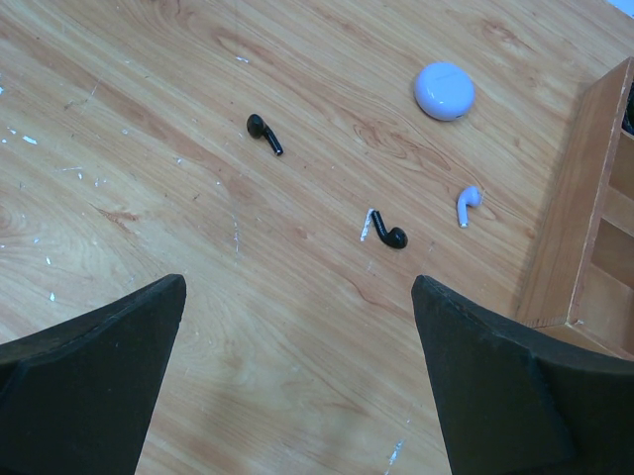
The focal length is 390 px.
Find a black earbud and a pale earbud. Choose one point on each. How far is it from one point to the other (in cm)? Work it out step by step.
Black earbud: at (256, 126), depth ≈ 26.1 cm
Pale earbud: at (470, 197), depth ≈ 28.6 cm
Gap across the image ≈ 16.2 cm
Depth gap = 28.6 − 26.1 = 2.5 cm
Total distance = √(gap across the image² + depth gap²) = √(16.2² + 2.5²) = 16.4 cm
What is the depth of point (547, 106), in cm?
35.3
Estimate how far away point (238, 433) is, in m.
0.210
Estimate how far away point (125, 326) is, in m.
0.104
